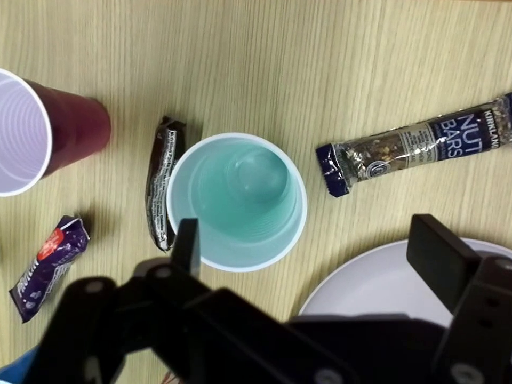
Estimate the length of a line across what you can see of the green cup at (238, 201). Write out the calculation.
Physical span ≈ 9.3 cm
Endpoints: (189, 148), (286, 253)
Span in the image = √((286 - 189)² + (253 - 148)²) = 143 px
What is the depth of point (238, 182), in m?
0.372
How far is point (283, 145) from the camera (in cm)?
36.2
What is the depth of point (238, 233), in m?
0.313
